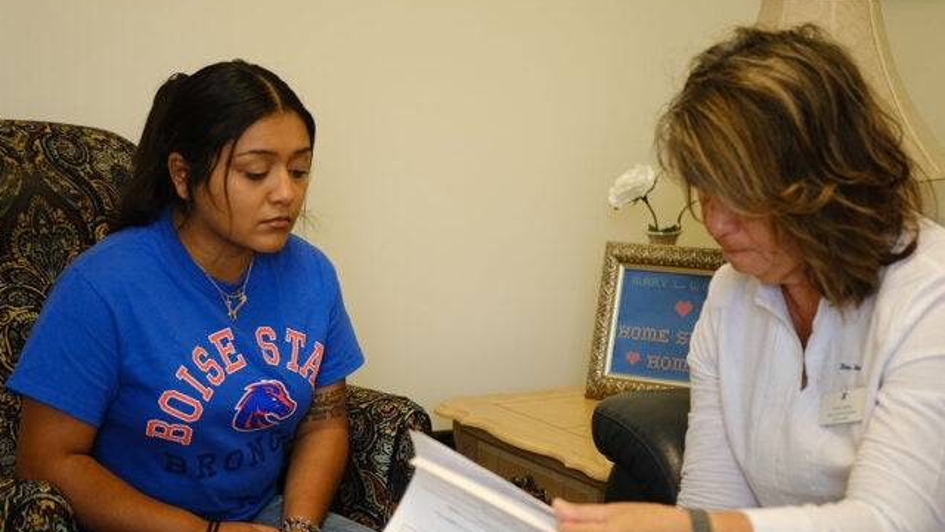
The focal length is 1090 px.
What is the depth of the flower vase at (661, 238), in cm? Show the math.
Edges: (646, 236), (679, 237)
True size ≈ 7.9 cm
Apparent size = √((679 − 646)² + (237 − 236)²) = 33 px
Depth = focal length × true size ÷ apparent size = 1090 × 7.9 ÷ 33 = 260.9 cm
